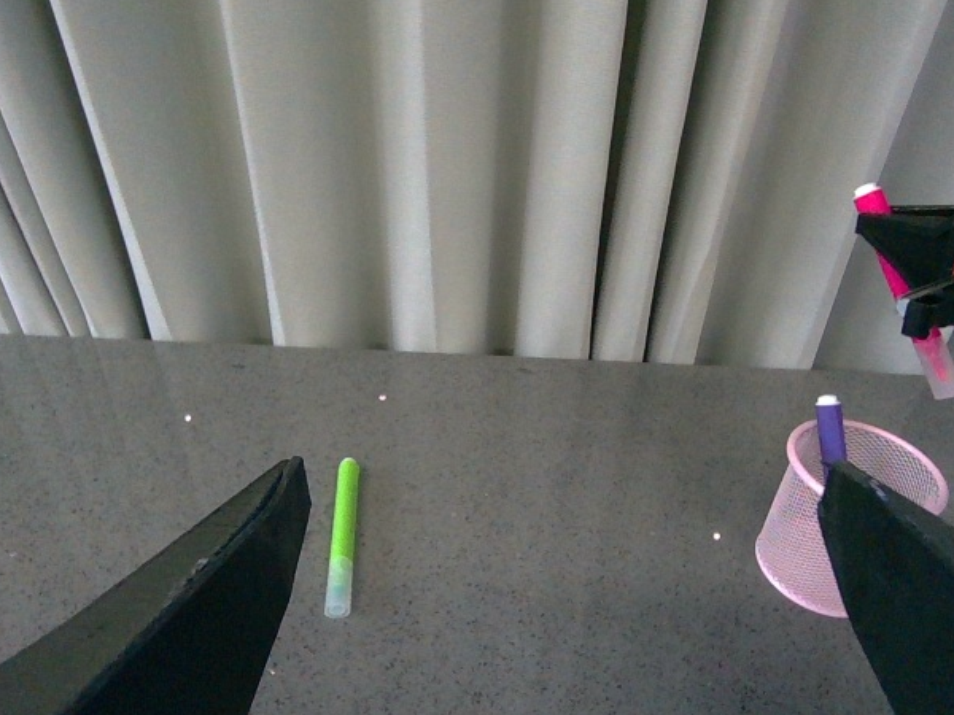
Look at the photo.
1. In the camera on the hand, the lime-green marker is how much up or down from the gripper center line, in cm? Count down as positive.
25.6
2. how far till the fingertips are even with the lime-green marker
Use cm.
24.1
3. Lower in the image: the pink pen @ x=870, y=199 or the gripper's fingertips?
the gripper's fingertips
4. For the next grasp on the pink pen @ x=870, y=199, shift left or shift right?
right
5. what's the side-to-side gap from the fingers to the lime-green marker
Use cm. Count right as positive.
-11.7
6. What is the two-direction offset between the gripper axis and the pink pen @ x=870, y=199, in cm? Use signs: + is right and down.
20.5, 3.6
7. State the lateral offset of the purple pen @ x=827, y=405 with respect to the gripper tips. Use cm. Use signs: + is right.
20.1
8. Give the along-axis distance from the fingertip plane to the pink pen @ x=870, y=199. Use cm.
28.1
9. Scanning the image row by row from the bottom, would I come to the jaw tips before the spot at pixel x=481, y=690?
no
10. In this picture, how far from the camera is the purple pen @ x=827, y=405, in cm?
40.4
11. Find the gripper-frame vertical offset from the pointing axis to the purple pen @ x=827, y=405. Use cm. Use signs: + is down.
16.2
